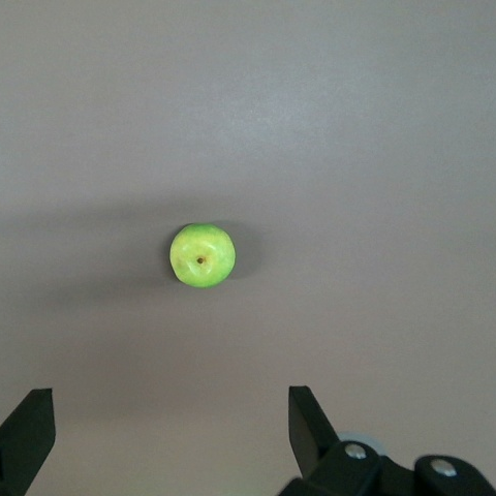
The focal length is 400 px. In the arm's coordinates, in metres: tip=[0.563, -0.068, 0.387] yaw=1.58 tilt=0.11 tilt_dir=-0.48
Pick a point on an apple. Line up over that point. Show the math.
Apple: at (203, 253)
Where the gripper would land: (199, 242)
Error right in the picture ≈ 0.004 m
Error up in the picture ≈ -0.014 m
Picture right, in the arm's axes = (cos(yaw), sin(yaw)) = (cos(1.58), sin(1.58)) = (-0.009, 1.000)
Picture up, in the arm's axes = (-sin(yaw), cos(yaw)) = (-1.000, -0.009)
Move = error right × picture right + error up × picture up = 0.004 × (-0.009, 1.000) + (-0.014) × (-1.000, -0.009) = (0.014, 0.004) m
Goal = tip + move = (0.563, -0.068) + (0.014, 0.004) = (0.577, -0.064) m
Distance to move = √(0.014² + 0.004²) = 0.015 m
Lined up before moving (within 0.02 m)? 0.015 < 0.02, so yes
